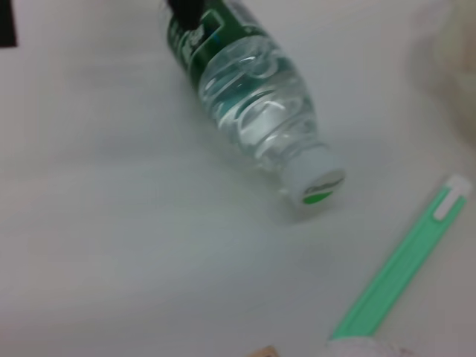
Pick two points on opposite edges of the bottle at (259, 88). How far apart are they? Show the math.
Physical size ≈ 5.5 cm
Edge pixels: (212, 118), (294, 67)
Size in pixels = √((294 − 212)² + (118 − 67)²) = 97 px
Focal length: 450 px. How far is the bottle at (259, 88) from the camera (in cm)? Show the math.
Depth = focal length × physical size ÷ size in pixels = 450 × 5.5 ÷ 97 = 25.5 cm
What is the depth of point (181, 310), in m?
0.23
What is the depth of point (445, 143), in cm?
29.6
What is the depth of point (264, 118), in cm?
24.2
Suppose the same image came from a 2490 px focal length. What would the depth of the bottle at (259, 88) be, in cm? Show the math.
Depth = focal length × physical size ÷ size in pixels = 2490 × 5.5 ÷ 97 = 141.2 cm
